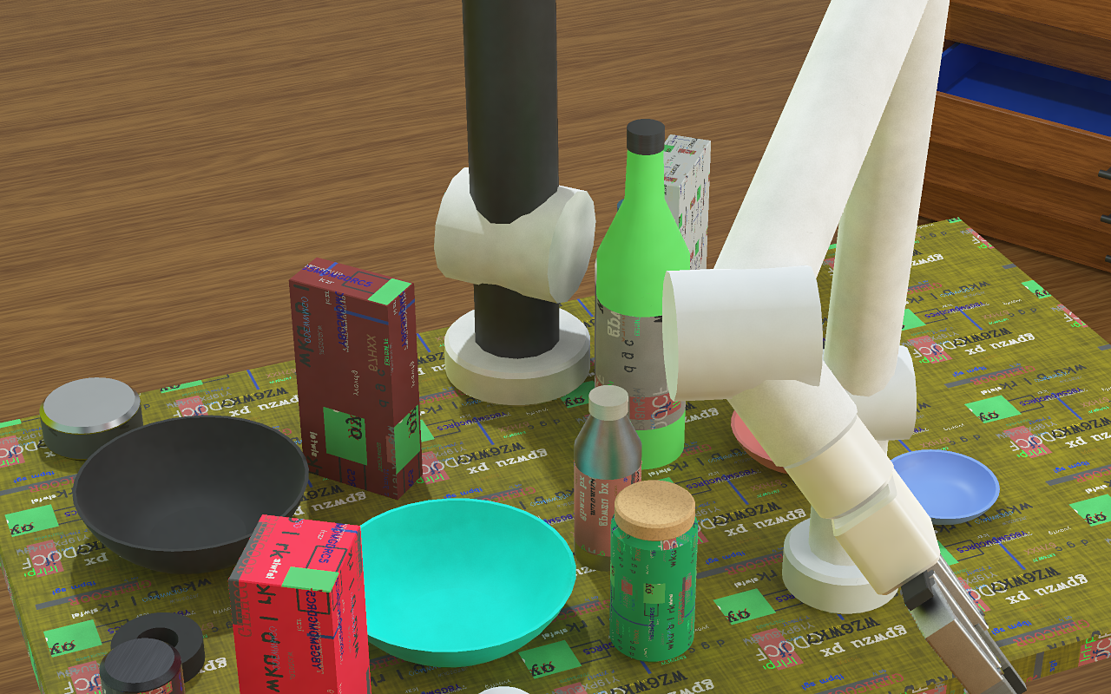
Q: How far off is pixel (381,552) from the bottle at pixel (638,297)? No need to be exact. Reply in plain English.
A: The straight-line distance between the bottle at pixel (638,297) and pixel (381,552) is 0.3 metres.
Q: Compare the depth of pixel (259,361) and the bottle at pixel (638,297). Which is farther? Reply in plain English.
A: Comparing the bottle at pixel (638,297) and pixel (259,361), the more distant object is pixel (259,361).
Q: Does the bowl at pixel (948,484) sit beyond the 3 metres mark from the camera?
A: No.
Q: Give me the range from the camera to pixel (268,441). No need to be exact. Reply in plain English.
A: Pixel (268,441) appears at a camera distance of 1.8 metres.
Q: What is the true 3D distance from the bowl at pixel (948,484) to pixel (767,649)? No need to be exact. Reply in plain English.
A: The 3D distance between the bowl at pixel (948,484) and pixel (767,649) comes to 0.3 metres.
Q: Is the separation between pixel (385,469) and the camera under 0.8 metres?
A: No.
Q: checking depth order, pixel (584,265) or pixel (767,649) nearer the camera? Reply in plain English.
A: Measured from the camera, the closer of pixel (584,265) and pixel (767,649) is pixel (767,649).
